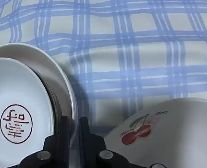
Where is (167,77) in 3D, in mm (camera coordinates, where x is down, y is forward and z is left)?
(-6, 167, -66)

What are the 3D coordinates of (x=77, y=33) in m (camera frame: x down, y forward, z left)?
(-0.058, 0.188, 0.029)

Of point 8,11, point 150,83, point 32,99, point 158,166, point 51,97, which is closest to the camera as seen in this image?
point 158,166

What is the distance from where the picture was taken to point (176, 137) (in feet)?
0.474

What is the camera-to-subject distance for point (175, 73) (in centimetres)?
16.5

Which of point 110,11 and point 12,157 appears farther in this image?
point 110,11

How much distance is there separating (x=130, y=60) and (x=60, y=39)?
0.267 ft

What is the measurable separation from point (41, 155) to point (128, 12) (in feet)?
0.615

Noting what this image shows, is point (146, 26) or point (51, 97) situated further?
point (146, 26)

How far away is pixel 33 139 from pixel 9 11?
7.70 inches

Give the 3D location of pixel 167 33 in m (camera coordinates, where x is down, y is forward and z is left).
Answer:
(-0.056, 0.182, -0.075)

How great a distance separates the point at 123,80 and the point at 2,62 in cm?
11.6

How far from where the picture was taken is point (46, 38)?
0.612 ft

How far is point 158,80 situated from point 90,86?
0.071 metres

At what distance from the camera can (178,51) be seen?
16.2 cm

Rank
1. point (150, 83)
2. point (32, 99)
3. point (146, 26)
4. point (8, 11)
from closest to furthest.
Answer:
1. point (32, 99)
2. point (150, 83)
3. point (146, 26)
4. point (8, 11)

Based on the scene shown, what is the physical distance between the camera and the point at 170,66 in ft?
0.544

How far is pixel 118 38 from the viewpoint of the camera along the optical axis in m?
0.182

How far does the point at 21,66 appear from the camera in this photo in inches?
4.95

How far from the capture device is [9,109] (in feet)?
0.496

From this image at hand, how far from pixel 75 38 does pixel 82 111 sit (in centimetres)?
8.0

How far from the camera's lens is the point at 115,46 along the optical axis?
166 mm

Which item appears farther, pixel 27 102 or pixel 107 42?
pixel 107 42
